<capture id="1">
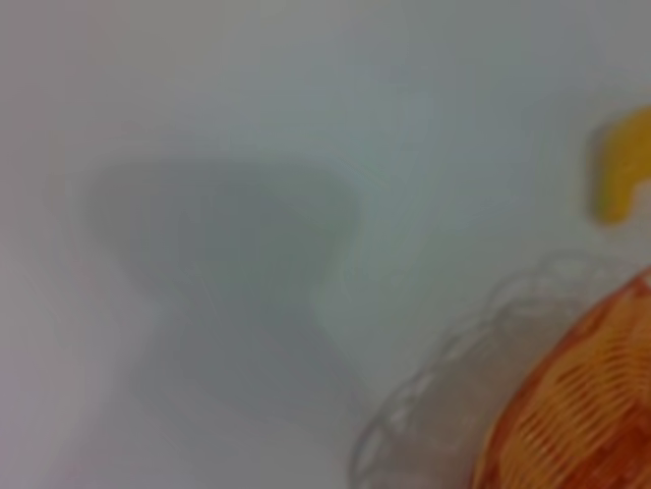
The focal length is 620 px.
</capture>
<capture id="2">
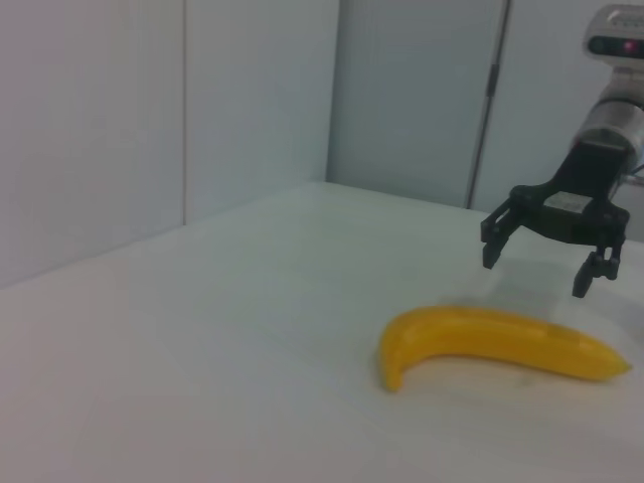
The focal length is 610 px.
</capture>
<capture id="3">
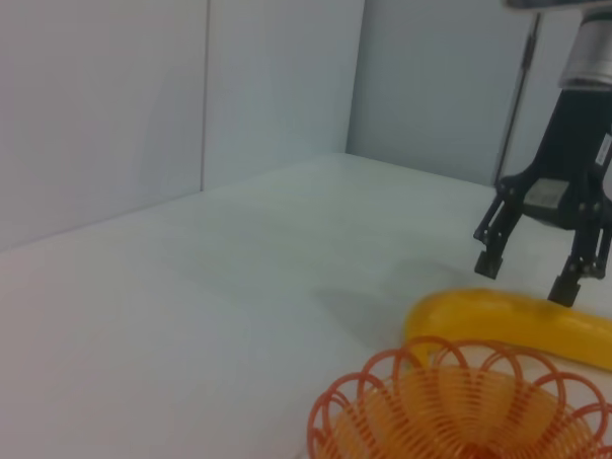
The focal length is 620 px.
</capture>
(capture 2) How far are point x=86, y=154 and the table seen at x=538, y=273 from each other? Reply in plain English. I'd say 0.516 meters.
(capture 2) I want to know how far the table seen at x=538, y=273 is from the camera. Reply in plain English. About 0.721 meters from the camera.
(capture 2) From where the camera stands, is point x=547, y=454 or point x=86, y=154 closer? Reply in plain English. The nearer one is point x=547, y=454.
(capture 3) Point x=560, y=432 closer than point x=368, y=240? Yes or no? yes
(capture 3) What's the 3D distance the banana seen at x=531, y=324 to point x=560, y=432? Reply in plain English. It's about 0.137 meters.
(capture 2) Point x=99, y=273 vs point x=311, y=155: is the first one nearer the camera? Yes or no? yes
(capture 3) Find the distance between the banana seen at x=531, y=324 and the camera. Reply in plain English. 0.478 meters or so.
